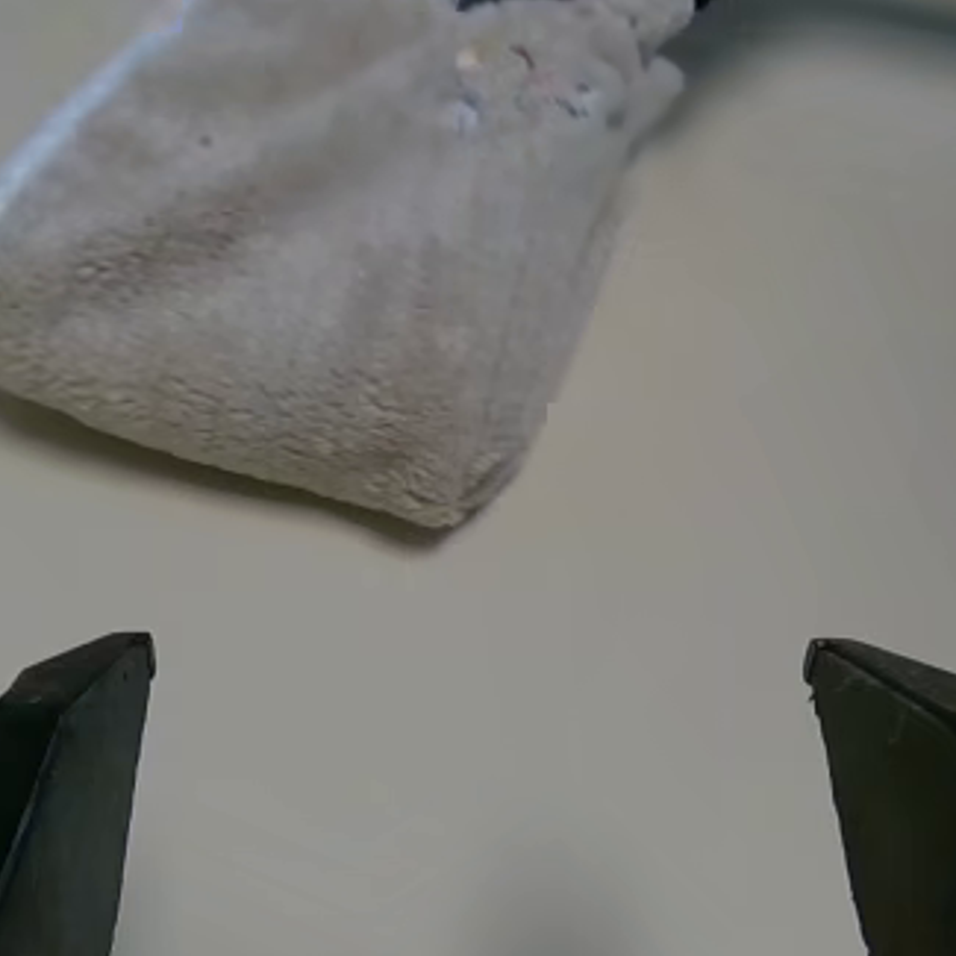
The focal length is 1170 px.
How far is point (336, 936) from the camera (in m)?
0.191
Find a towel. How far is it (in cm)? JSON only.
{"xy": [301, 248], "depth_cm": 26.0}
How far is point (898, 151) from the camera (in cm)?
35.4
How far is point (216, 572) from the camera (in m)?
0.237
